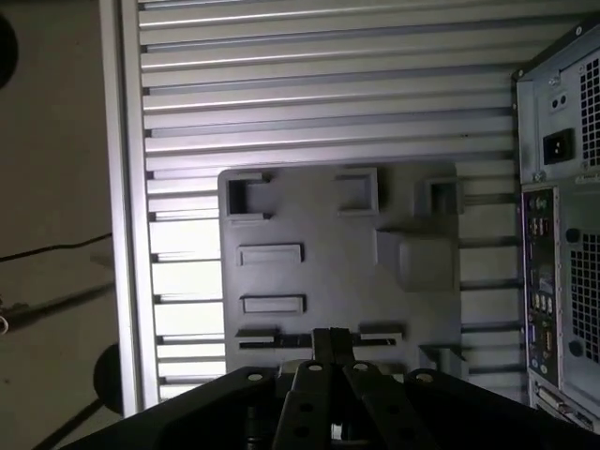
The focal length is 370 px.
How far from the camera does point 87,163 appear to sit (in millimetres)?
1152

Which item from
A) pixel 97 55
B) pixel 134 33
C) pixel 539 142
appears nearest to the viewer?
pixel 539 142

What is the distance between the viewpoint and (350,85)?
33.8cm

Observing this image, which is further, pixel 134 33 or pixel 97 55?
pixel 97 55

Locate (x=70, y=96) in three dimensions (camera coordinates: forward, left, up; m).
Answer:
(1.145, 0.718, 0.415)

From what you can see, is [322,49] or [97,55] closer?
[322,49]

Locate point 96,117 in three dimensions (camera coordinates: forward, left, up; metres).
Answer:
(1.145, 0.638, 0.347)

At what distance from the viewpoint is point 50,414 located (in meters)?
1.198

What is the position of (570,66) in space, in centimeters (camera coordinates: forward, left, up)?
(27.6, -20.3, 12.3)

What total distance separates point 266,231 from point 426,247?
0.171 m

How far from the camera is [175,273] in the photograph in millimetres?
351

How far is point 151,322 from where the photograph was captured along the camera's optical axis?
35.3cm

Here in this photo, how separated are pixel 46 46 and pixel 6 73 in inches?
6.13

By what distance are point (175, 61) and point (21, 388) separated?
53.20 inches

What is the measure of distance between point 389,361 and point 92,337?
45.58 inches

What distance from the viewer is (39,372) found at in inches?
47.12

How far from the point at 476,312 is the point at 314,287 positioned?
0.497 feet

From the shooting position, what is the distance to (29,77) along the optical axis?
1150 millimetres

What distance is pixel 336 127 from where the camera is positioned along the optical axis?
34.0 cm

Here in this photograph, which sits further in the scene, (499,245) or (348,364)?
(499,245)

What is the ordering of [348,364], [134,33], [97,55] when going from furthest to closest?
1. [97,55]
2. [134,33]
3. [348,364]

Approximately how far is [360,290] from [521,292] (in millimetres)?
148

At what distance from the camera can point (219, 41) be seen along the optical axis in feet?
1.127
